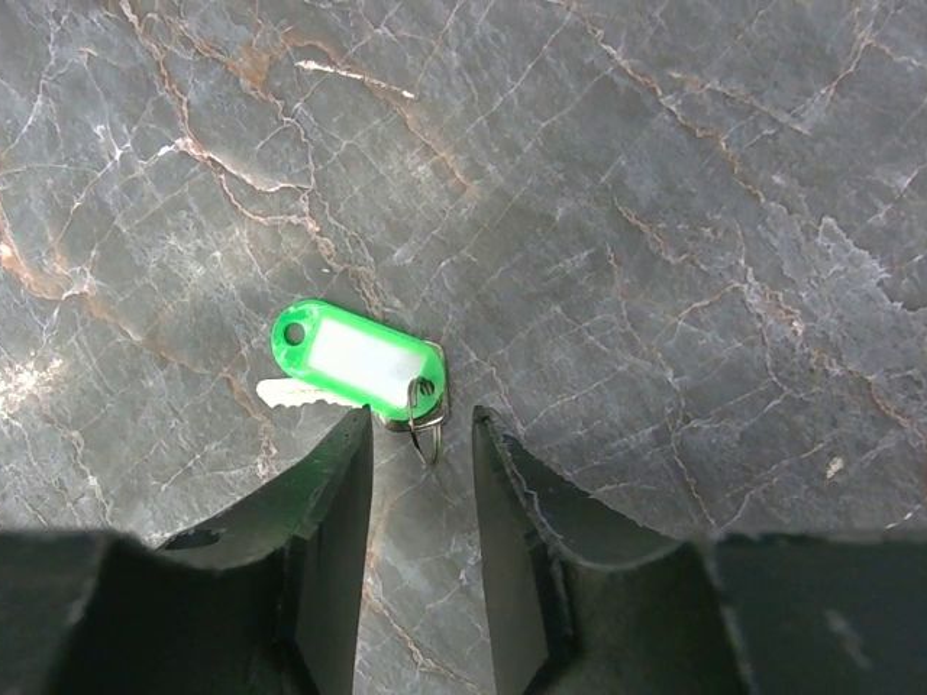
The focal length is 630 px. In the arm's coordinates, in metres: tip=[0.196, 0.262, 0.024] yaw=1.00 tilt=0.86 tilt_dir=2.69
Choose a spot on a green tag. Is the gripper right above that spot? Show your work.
Green tag: at (344, 354)
Where the gripper would land: (429, 412)
Error right in the image ≈ -0.022 m
Error up in the image ≈ 0.016 m
Image right, in the arm's axes = (cos(yaw), sin(yaw)) = (cos(1.00), sin(1.00)) = (0.540, 0.841)
Image up, in the arm's axes = (-sin(yaw), cos(yaw)) = (-0.841, 0.540)
Move = error right × image right + error up × image up = -0.022 × (0.540, 0.841) + 0.016 × (-0.841, 0.540) = (-0.025, -0.010) m
New position = tip + move = (0.196, 0.262) + (-0.025, -0.010) = (0.171, 0.252) m
Distance to move = √((-0.025)² + (-0.010)²) = 0.027 m
Lined up (within 0.02 m)? 0.027 ≥ 0.02, so no
